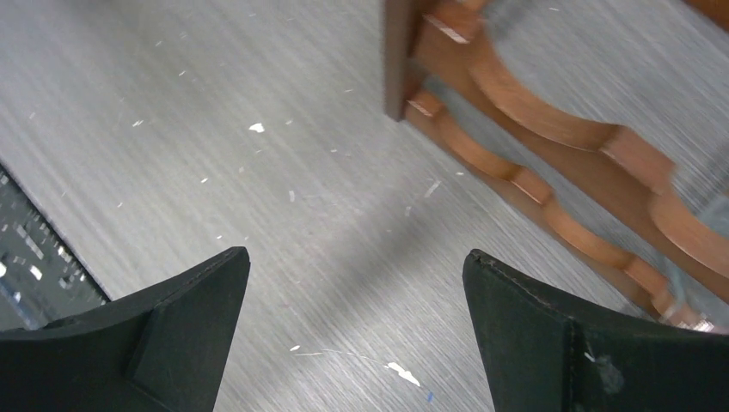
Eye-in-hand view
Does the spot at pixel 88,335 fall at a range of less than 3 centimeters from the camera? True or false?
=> false
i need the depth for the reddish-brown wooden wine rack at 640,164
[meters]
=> 0.14 meters
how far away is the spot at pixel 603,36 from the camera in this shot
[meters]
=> 0.29 meters
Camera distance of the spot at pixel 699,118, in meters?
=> 0.29 meters
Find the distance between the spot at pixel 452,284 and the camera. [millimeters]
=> 296 millimeters
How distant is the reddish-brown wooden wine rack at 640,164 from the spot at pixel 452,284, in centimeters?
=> 17 centimeters
